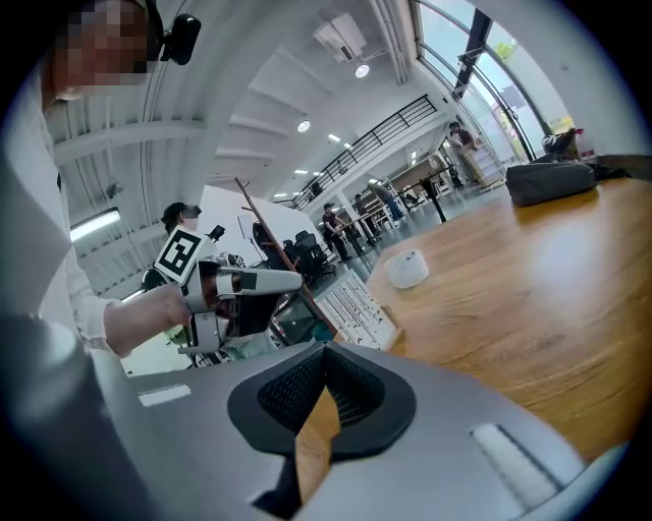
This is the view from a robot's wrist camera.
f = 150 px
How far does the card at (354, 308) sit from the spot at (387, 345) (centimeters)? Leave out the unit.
8.6
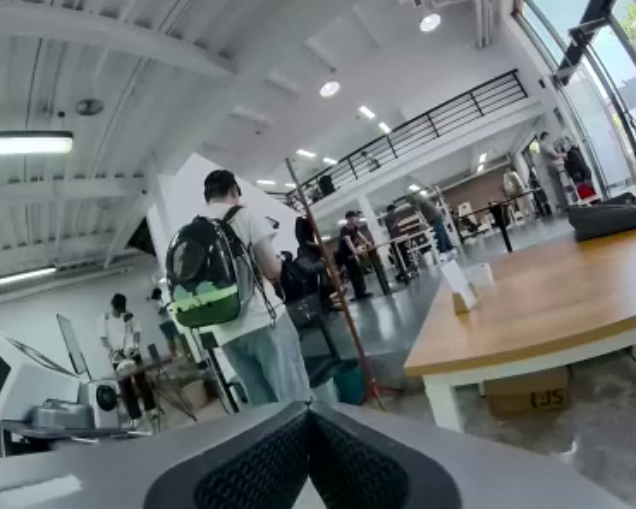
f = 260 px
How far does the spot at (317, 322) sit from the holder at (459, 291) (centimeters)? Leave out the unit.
135.3
